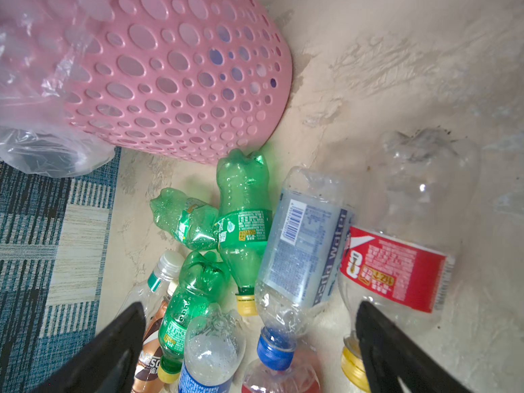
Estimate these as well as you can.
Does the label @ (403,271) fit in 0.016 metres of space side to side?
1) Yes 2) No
2

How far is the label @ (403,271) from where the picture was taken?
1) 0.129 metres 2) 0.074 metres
1

